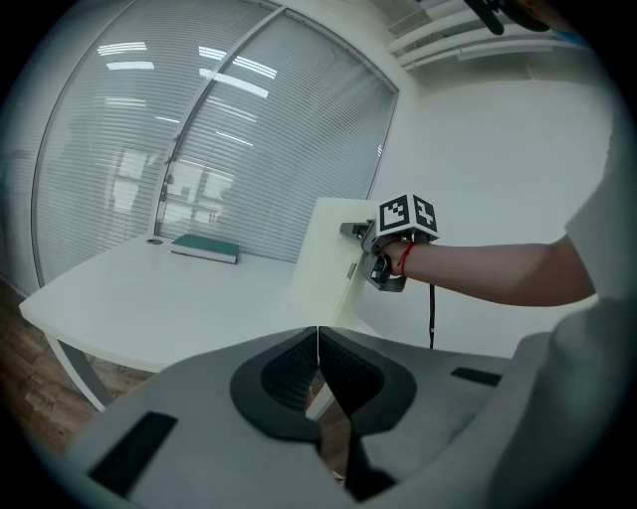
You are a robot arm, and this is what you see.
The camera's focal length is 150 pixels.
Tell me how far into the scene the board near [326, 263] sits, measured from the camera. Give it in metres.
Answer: 0.392 metres
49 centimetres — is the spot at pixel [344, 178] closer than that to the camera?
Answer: No
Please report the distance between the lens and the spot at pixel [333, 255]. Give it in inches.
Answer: 14.9 inches
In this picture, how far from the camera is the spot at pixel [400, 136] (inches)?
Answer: 33.8 inches
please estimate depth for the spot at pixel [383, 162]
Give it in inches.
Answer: 37.3 inches
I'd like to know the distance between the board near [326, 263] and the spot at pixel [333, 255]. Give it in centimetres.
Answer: 3.1 centimetres
